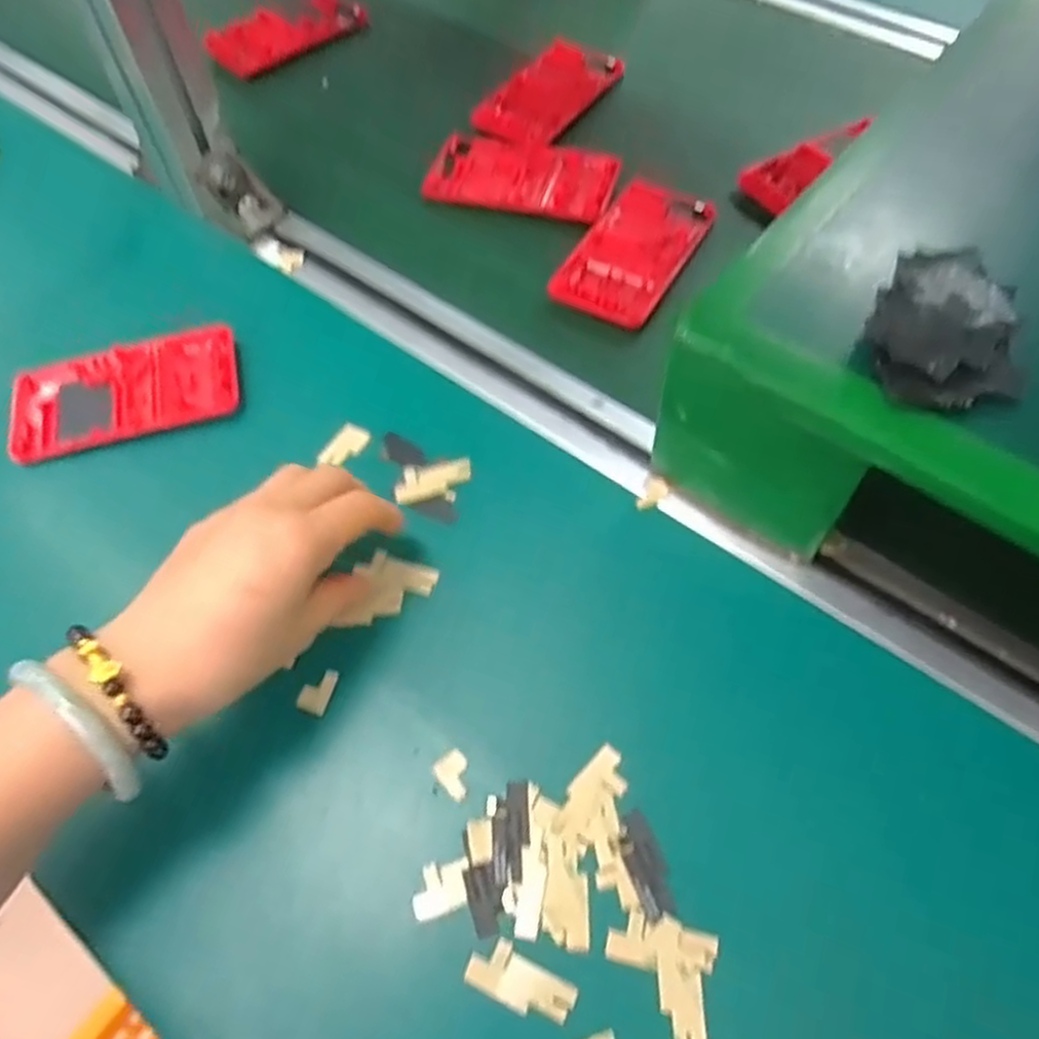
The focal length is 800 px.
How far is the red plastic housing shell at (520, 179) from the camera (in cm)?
53.4
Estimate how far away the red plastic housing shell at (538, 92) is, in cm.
57.1
